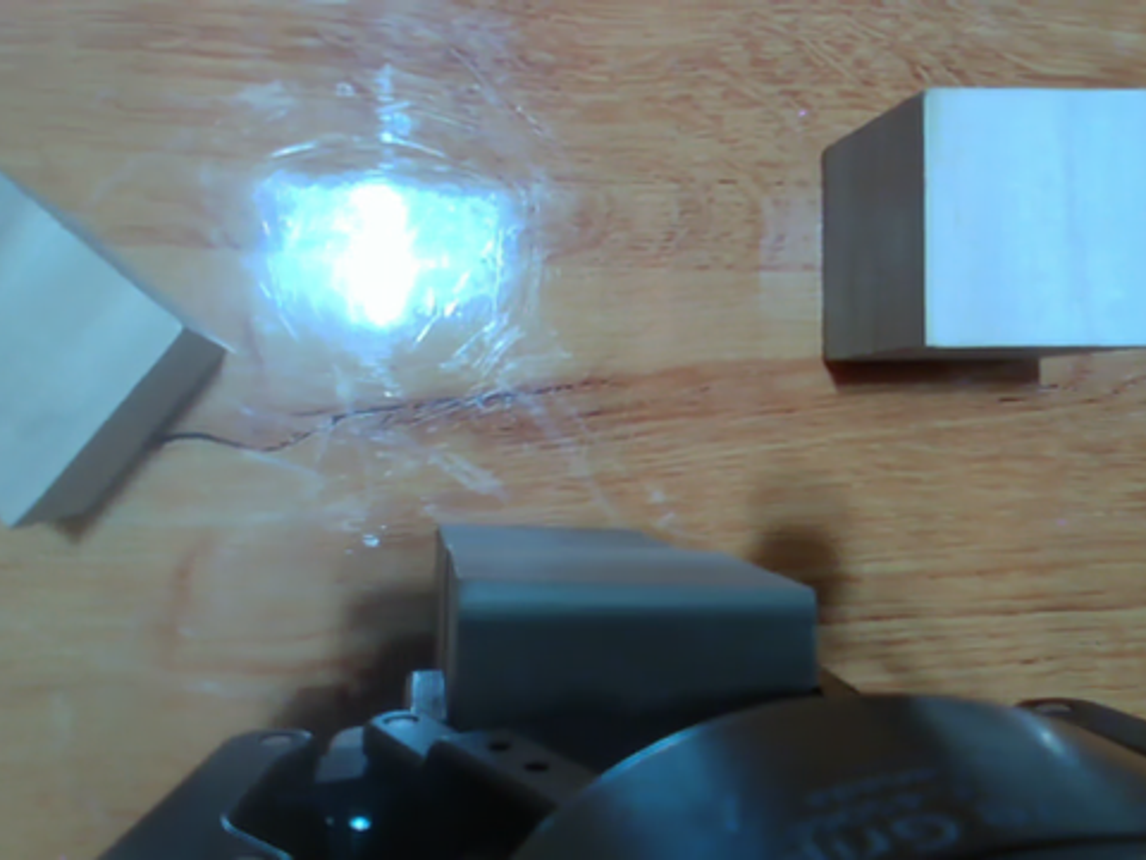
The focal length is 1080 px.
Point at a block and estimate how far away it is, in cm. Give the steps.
Pixel: (996, 182)
Edges: (994, 89), (994, 357)
Apparent size = 357 - 89 = 268 px
True size ~ 6.2 cm
Depth = focal length * true size / apparent size = 1080 * 6.2 / 268 = 25.0 cm
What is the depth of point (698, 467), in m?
0.309
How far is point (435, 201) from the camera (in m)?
0.305
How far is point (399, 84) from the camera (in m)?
0.304
